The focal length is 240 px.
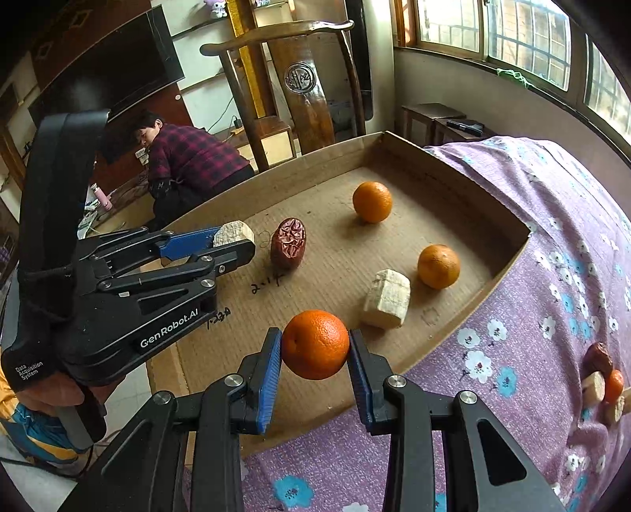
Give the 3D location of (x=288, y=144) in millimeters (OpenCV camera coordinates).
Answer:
(-162, -884, 1511)

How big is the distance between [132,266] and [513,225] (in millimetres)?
309

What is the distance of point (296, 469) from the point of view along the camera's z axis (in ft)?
0.393

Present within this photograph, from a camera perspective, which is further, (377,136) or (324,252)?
(377,136)

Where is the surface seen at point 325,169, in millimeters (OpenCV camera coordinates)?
(16, -114, 254)

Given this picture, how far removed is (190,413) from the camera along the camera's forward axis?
6.2cm

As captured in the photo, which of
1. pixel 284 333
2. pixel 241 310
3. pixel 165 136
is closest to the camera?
pixel 284 333

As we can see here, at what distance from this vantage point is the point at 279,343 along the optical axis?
108 millimetres

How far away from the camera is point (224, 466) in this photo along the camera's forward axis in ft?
0.133

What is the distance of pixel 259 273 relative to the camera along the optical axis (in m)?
0.199

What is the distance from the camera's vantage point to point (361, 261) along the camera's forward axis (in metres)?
0.192

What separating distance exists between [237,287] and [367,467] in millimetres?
168

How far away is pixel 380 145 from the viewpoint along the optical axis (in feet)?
0.849

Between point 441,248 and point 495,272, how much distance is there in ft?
0.232

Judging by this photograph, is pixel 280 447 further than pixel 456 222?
No

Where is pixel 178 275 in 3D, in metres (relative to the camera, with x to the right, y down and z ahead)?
(-0.070, 0.002, 0.113)

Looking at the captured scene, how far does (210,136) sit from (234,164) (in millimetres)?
204

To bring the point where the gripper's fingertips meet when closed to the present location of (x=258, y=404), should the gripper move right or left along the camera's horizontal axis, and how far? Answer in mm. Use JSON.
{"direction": "left", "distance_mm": 18}

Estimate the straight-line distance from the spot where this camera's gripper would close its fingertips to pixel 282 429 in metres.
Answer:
0.067

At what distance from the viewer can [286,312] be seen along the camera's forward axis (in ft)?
0.573

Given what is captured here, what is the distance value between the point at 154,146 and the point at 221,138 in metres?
0.783

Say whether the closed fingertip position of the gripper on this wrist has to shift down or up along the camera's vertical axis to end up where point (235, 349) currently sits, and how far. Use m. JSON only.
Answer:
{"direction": "down", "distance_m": 0.019}

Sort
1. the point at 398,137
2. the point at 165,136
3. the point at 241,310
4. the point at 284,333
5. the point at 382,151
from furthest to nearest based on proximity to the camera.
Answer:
the point at 165,136 → the point at 382,151 → the point at 398,137 → the point at 241,310 → the point at 284,333

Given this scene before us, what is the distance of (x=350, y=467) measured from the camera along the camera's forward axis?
0.384ft

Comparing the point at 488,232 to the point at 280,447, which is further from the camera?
the point at 488,232

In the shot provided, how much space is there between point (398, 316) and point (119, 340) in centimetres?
14.5

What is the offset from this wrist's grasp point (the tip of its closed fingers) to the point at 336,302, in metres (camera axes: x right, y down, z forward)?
(0.017, -0.015, 0.045)
